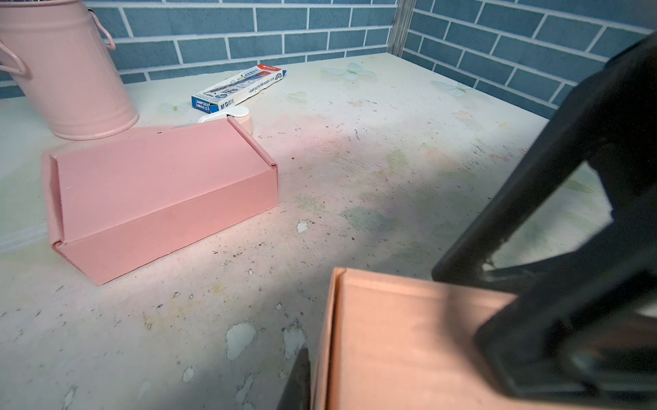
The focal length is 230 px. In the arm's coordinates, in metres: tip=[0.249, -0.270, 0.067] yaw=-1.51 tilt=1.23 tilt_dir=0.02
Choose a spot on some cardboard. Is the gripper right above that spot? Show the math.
Cardboard: pixel (398, 356)
Spot straight below the gripper: (317, 357)
Error right in the picture ~ 0.016 m
Error up in the picture ~ -0.010 m
Picture right, in the arm's axes = (cos(yaw), sin(yaw)) = (cos(-1.51), sin(-1.51)) = (0.061, -0.998)
Picture up, in the arm's axes = (-sin(yaw), cos(yaw)) = (0.998, 0.061)
Move = error right * picture right + error up * picture up = 0.016 * (0.061, -0.998) + (-0.010) * (0.998, 0.061) = (-0.009, -0.017) m
Target = tip + move = (0.249, -0.270) + (-0.009, -0.017) = (0.240, -0.287) m
Distance to move = sqrt((-0.009)**2 + (-0.017)**2) = 0.019 m
Lined up (within 0.02 m)? 0.019 < 0.02, so yes
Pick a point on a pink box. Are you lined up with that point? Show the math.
Pink box: pixel (144, 192)
Spot straight below the gripper: (317, 357)
Error right in the picture ~ -0.126 m
Error up in the picture ~ 0.107 m
Picture right, in the arm's axes = (cos(yaw), sin(yaw)) = (cos(-1.51), sin(-1.51)) = (0.061, -0.998)
Picture up, in the arm's axes = (-sin(yaw), cos(yaw)) = (0.998, 0.061)
Move = error right * picture right + error up * picture up = -0.126 * (0.061, -0.998) + 0.107 * (0.998, 0.061) = (0.099, 0.132) m
Target = tip + move = (0.249, -0.270) + (0.099, 0.132) = (0.348, -0.138) m
Distance to move = sqrt(0.099**2 + 0.132**2) = 0.165 m
Lined up (within 0.02 m)? 0.165 >= 0.02, so no
